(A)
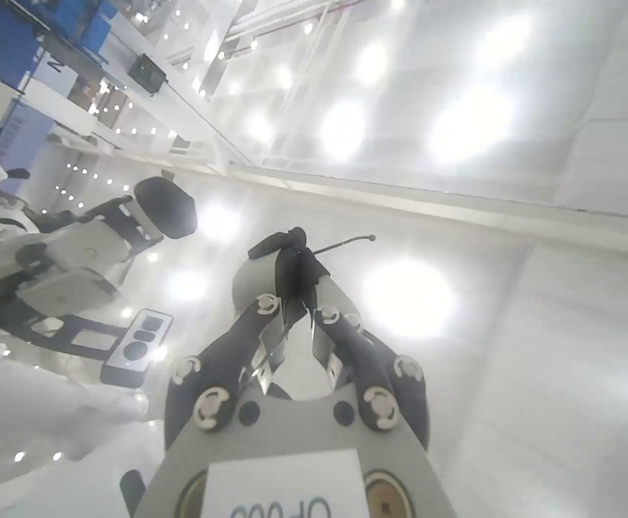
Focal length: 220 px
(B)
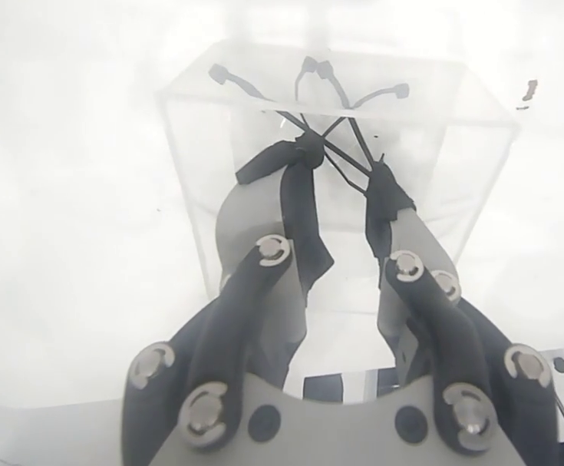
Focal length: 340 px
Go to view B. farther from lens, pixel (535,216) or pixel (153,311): Pixel (153,311).
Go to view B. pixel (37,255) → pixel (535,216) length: 26 cm.
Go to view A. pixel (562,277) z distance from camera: 333 cm.
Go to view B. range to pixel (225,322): 8 cm.
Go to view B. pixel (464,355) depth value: 7 cm.
